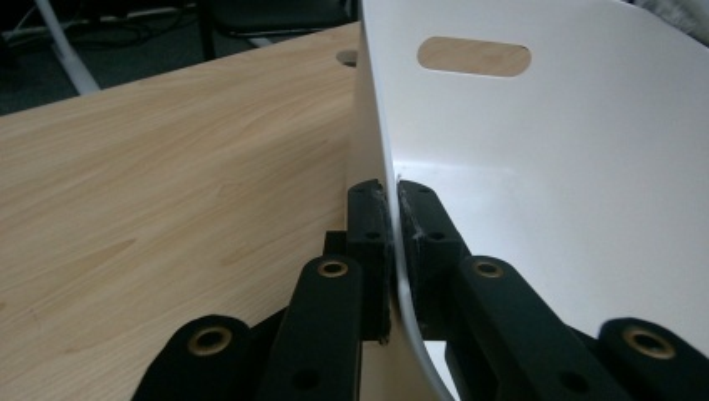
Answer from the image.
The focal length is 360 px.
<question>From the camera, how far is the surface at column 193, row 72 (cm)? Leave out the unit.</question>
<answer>39.6</answer>
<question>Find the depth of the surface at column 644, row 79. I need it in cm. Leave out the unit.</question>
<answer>23.5</answer>
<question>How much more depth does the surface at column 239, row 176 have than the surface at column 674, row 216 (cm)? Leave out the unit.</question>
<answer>7.8</answer>
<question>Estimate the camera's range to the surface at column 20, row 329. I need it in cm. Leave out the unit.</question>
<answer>19.8</answer>
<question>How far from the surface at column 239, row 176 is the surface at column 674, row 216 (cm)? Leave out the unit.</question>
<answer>29.8</answer>
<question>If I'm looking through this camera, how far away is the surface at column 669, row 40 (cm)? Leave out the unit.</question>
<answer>22.2</answer>
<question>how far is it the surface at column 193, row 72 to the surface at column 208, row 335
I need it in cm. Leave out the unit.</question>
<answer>40.2</answer>
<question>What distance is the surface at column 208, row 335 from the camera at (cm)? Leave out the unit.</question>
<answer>6.1</answer>
